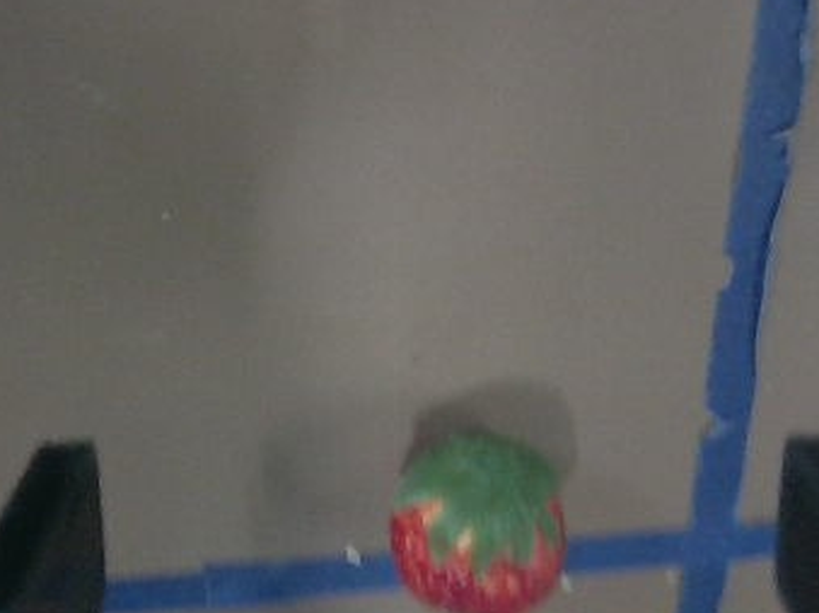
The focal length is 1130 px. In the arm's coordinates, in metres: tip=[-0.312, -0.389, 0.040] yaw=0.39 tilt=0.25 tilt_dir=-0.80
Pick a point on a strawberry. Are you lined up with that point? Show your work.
Strawberry: at (477, 527)
Going straight down, the gripper lands at: (402, 313)
Error right in the picture ≈ 0.011 m
Error up in the picture ≈ -0.029 m
Picture right, in the arm's axes = (cos(yaw), sin(yaw)) = (cos(0.39), sin(0.39)) = (0.925, 0.380)
Picture up, in the arm's axes = (-sin(yaw), cos(yaw)) = (-0.380, 0.925)
Move = error right × picture right + error up × picture up = 0.011 × (0.925, 0.380) + (-0.029) × (-0.380, 0.925) = (0.021, -0.023) m
Goal = tip + move = (-0.312, -0.389) + (0.021, -0.023) = (-0.291, -0.412) m
Distance to move = √(0.021² + (-0.023)²) = 0.031 m
Lined up (within 0.02 m)? 0.031 ≥ 0.02, so no
